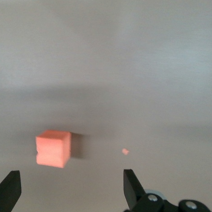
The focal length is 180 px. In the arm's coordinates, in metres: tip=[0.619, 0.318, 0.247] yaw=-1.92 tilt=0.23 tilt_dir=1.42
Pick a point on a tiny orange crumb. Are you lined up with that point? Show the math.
Tiny orange crumb: pixel (124, 152)
Spot straight below the gripper: (102, 117)
Offset right in the image ≈ 0.052 m
Offset up in the image ≈ -0.080 m
Image right, in the arm's axes = (cos(yaw), sin(yaw)) = (cos(-1.92), sin(-1.92)) = (-0.342, -0.940)
Image up, in the arm's axes = (-sin(yaw), cos(yaw)) = (0.940, -0.342)
Move = offset right * image right + offset up * image up = 0.052 * (-0.342, -0.940) + (-0.080) * (0.940, -0.342) = (-0.093, -0.022) m
Goal = tip + move = (0.619, 0.318) + (-0.093, -0.022) = (0.526, 0.296) m
Distance to move = sqrt((-0.093)^2 + (-0.022)^2) = 0.096 m
Lined up (within 0.02 m)? 0.096 >= 0.02, so no
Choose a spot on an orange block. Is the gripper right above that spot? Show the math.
Orange block: pixel (54, 148)
Spot straight below the gripper: (102, 117)
Offset right in the image ≈ -0.093 m
Offset up in the image ≈ -0.055 m
Image right, in the arm's axes = (cos(yaw), sin(yaw)) = (cos(-1.92), sin(-1.92)) = (-0.342, -0.940)
Image up, in the arm's axes = (-sin(yaw), cos(yaw)) = (0.940, -0.342)
Move = offset right * image right + offset up * image up = -0.093 * (-0.342, -0.940) + (-0.055) * (0.940, -0.342) = (-0.020, 0.106) m
Goal = tip + move = (0.619, 0.318) + (-0.020, 0.106) = (0.599, 0.424) m
Distance to move = sqrt((-0.020)^2 + 0.106^2) = 0.108 m
Lined up (within 0.02 m)? 0.108 >= 0.02, so no
